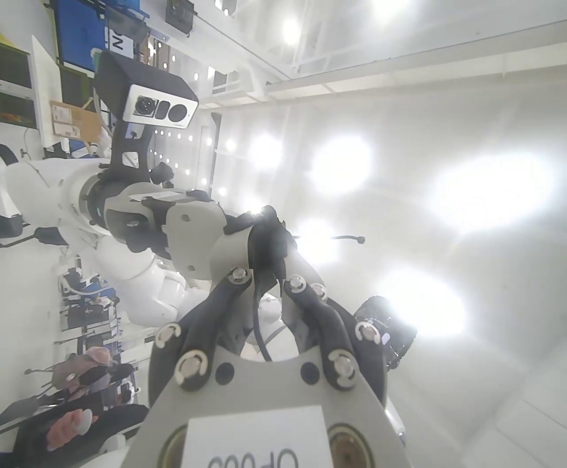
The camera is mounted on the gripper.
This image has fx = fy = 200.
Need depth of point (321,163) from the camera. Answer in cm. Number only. 435
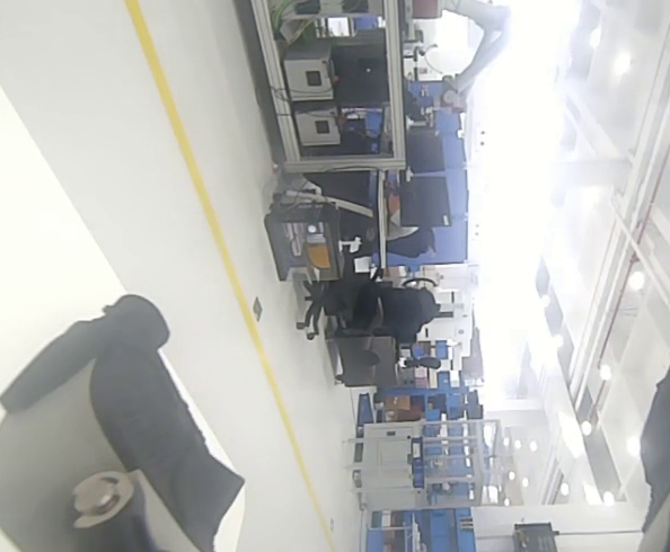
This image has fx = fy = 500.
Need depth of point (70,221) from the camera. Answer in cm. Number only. 56
